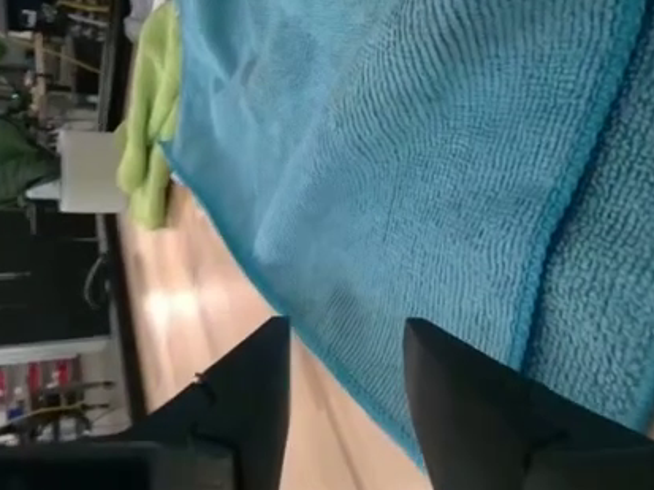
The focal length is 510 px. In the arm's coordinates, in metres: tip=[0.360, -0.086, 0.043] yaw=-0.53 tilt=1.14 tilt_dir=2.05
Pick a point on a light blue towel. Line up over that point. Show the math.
Light blue towel: at (407, 84)
Where the gripper would land: (480, 335)
Error right in the image ≈ -0.009 m
Error up in the image ≈ 0.068 m
Image right, in the arm's axes = (cos(yaw), sin(yaw)) = (cos(-0.53), sin(-0.53)) = (0.863, -0.506)
Image up, in the arm's axes = (-sin(yaw), cos(yaw)) = (0.506, 0.863)
Move = error right × image right + error up × image up = -0.009 × (0.863, -0.506) + 0.068 × (0.506, 0.863) = (0.027, 0.063) m
New position = tip + move = (0.360, -0.086) + (0.027, 0.063) = (0.387, -0.023) m
Length of the move = √(0.027² + 0.063²) = 0.069 m
Lined up before the move (within 0.02 m)? 0.069 ≥ 0.02, so no
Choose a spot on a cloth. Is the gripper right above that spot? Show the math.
Cloth: at (146, 130)
Where the gripper would land: (480, 335)
Error right in the image ≈ -0.327 m
Error up in the image ≈ 0.164 m
Image right, in the arm's axes = (cos(yaw), sin(yaw)) = (cos(-0.53), sin(-0.53)) = (0.863, -0.506)
Image up, in the arm's axes = (-sin(yaw), cos(yaw)) = (0.506, 0.863)
Move = error right × image right + error up × image up = -0.327 × (0.863, -0.506) + 0.164 × (0.506, 0.863) = (-0.199, 0.307) m
New position = tip + move = (0.360, -0.086) + (-0.199, 0.307) = (0.161, 0.221) m
Length of the move = √((-0.199)² + 0.307²) = 0.366 m
Lined up (within 0.02 m)? 0.366 ≥ 0.02, so no
